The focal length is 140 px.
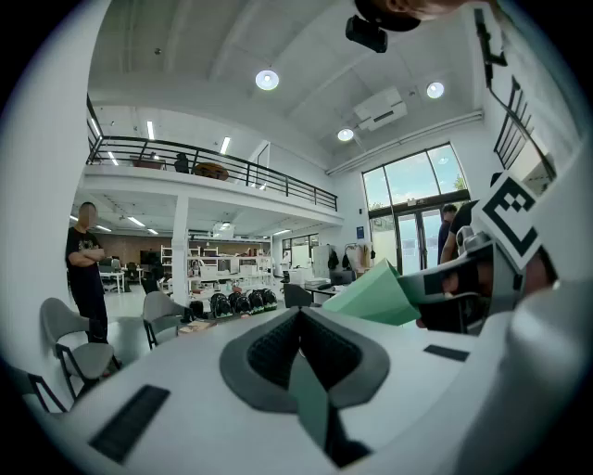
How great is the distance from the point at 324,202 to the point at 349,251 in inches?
82.71

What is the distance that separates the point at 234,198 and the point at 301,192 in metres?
2.207

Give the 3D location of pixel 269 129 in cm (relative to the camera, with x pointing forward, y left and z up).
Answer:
(385.5, 83.8, 347.7)

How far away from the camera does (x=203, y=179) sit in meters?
2.508

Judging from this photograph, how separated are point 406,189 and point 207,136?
7550mm

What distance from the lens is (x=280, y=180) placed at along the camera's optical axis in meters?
4.051

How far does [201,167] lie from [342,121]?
470.8 cm

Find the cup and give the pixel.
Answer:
(370, 296)

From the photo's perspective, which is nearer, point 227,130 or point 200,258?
point 200,258

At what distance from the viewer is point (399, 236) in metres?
4.060

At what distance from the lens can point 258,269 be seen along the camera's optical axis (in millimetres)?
3423

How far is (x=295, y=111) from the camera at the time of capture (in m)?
3.701

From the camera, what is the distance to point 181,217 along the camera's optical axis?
7.494ft

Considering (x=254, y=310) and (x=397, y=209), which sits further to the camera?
(x=397, y=209)

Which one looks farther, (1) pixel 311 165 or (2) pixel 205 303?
(1) pixel 311 165

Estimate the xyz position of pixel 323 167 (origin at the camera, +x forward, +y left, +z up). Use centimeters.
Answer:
(554.1, -122.0, 294.7)

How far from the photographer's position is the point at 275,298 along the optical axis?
2.911m

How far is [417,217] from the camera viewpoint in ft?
11.872
